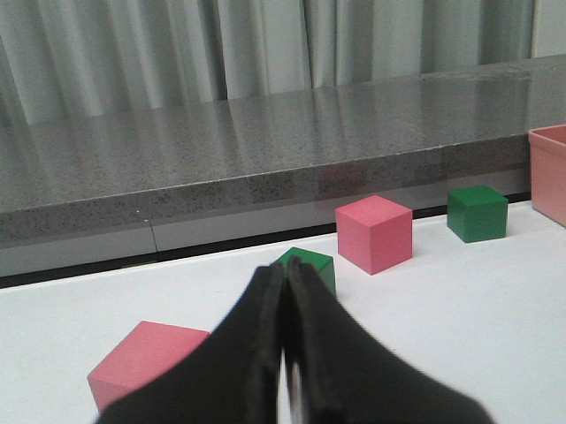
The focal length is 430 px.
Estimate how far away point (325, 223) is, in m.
0.570
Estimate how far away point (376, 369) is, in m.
0.069
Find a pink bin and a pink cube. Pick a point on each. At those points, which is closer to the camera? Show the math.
Pink bin: pixel (546, 140), depth ≈ 50.3 cm
Pink cube: pixel (374, 225), depth ≈ 44.9 cm
Comparison: 44.9 < 50.3
Closer to the camera: pink cube
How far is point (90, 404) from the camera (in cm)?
34.9
